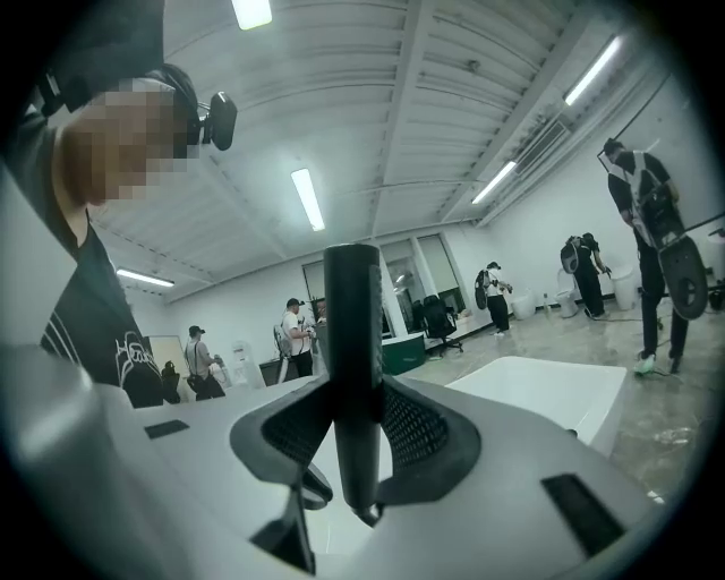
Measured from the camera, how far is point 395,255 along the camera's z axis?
370.4cm

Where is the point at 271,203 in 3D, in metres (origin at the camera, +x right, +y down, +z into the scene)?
(-1.178, -1.178, 1.936)

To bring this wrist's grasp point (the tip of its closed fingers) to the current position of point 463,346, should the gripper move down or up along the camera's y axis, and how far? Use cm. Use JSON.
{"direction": "down", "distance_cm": 91.4}

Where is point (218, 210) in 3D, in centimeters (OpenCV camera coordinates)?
(-179.0, -104.1, 163.9)

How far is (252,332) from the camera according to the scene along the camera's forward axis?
123.05 inches

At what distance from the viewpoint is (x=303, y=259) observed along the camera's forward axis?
345.5 cm

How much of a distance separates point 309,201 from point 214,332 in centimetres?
349.4

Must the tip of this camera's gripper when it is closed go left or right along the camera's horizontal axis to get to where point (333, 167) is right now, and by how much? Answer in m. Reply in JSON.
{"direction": "left", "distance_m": 0.315}

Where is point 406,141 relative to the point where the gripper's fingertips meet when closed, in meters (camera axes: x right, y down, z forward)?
(0.517, -1.794, 1.432)

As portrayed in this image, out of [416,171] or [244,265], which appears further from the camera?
[244,265]

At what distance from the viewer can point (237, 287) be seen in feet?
10.609

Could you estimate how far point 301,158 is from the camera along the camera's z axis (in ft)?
4.786

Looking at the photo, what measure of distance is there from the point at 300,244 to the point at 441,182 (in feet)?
8.774

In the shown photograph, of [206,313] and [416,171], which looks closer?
[416,171]

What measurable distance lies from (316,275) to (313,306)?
2.126ft

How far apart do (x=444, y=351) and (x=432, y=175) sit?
3.011 m

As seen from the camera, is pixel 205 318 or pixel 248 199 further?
pixel 205 318

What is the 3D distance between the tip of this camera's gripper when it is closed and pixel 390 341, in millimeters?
2796

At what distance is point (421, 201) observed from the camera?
2.807m

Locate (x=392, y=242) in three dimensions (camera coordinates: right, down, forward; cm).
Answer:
(69.9, -113.3, 372.6)

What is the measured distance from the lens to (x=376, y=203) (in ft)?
8.087

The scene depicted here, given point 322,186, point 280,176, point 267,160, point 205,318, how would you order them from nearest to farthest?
point 267,160, point 280,176, point 322,186, point 205,318

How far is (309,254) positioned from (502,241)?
451.4 cm

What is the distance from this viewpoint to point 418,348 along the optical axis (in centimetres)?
271.5

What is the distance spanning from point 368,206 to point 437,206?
1569 mm

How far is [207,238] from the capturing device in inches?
79.03

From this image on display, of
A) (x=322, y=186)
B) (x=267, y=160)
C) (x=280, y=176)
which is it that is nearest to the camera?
(x=267, y=160)
